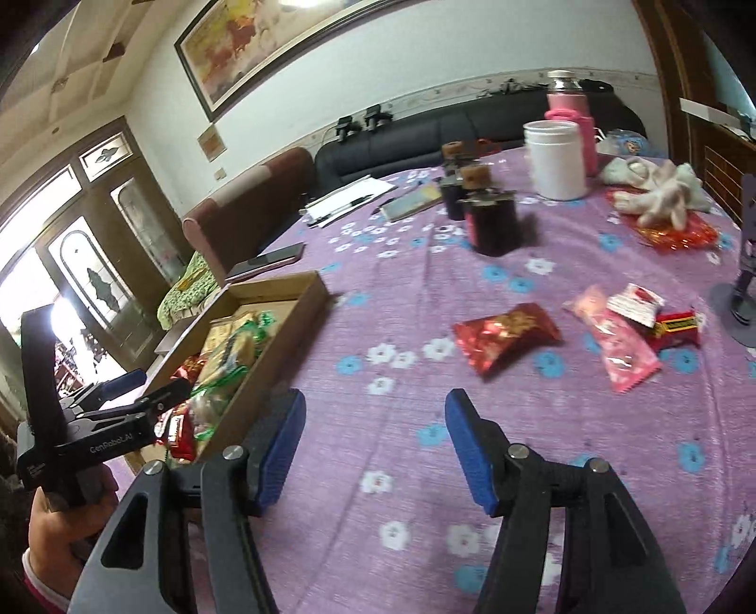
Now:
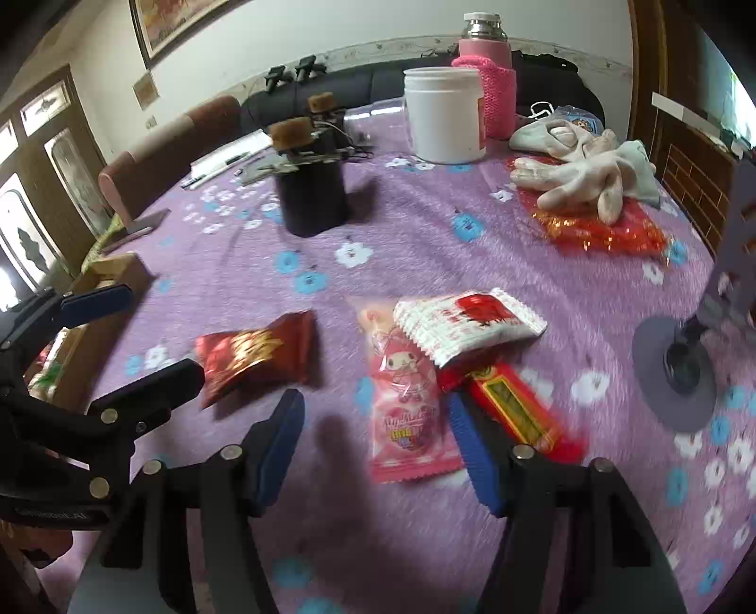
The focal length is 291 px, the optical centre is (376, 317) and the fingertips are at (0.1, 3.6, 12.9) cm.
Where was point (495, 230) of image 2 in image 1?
[625, 243]
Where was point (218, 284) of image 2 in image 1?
[430, 293]
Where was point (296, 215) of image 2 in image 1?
[490, 239]
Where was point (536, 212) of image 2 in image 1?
[638, 229]
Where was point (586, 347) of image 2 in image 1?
[690, 301]
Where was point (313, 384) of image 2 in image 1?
[557, 344]
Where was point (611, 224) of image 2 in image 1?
[683, 230]
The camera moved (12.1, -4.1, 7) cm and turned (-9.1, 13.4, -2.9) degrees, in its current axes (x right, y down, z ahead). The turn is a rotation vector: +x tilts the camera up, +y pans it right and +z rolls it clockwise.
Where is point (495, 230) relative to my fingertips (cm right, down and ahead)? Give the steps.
Match in image 1: (625, 243)
Lens distortion: too large to triangulate
Depth: about 17.0 cm
Right of the camera: about 7.7 cm
Down from the camera: about -5.6 cm
From the fingertips = (right, down, depth) - fingertips = (7.7, -5.6, 17.0) - (0.1, 3.6, 12.9) = (7.6, -9.2, 4.1) cm
If I closed now, would that point be between the fingertips? no
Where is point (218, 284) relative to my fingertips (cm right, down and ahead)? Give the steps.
Match in image 1: (430, 293)
Lens distortion: too large to triangulate
Depth: about 21.3 cm
Right of the camera: about -13.0 cm
Down from the camera: about -2.7 cm
From the fingertips = (right, down, depth) - fingertips = (-13.0, -2.7, 21.3) - (0.1, 3.6, 12.9) = (-13.1, -6.3, 8.4) cm
If I closed now, would that point be between the fingertips? no
